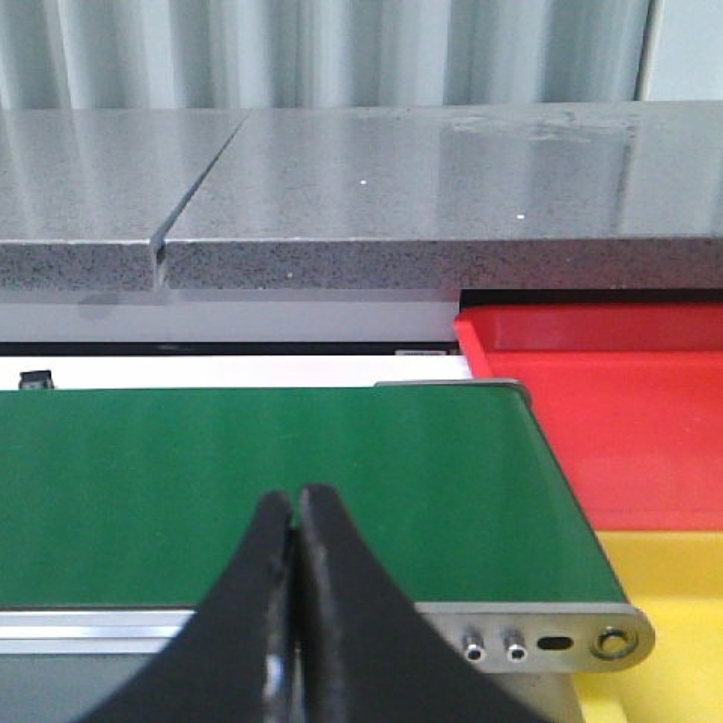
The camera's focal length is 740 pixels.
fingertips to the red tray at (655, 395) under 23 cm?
no
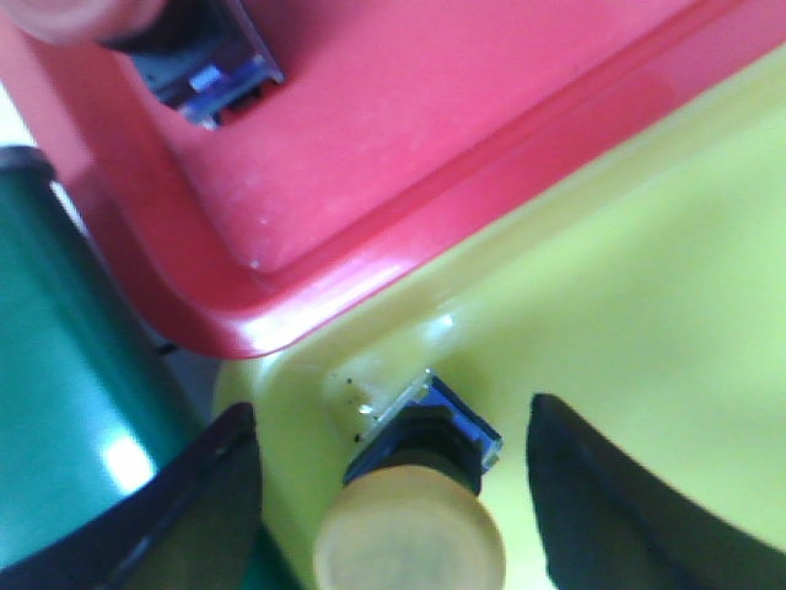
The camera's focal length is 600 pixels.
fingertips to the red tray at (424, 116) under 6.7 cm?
no
